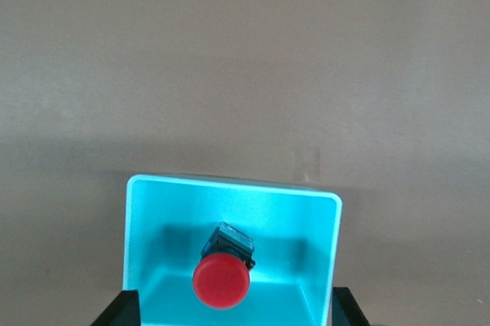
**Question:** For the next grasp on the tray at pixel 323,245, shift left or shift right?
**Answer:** Right for the tray at pixel 323,245.

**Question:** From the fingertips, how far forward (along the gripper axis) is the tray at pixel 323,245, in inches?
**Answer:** The tray at pixel 323,245: 3.1 inches.

